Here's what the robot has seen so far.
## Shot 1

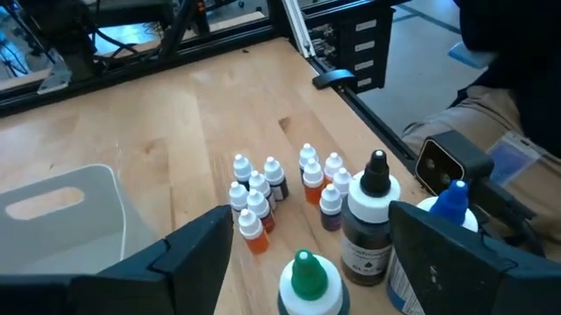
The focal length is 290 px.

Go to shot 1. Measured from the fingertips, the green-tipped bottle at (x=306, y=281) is 0.028 meters away.
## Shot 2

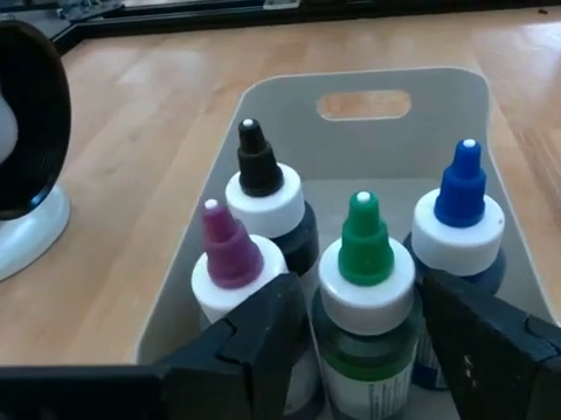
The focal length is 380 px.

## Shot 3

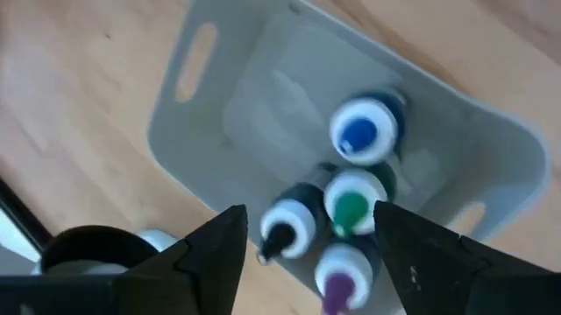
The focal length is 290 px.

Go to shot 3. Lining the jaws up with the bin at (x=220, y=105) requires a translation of 0.067 meters left and 0.015 meters up.
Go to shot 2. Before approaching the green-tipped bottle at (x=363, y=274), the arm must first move 0.000 meters right and 0.007 meters up.
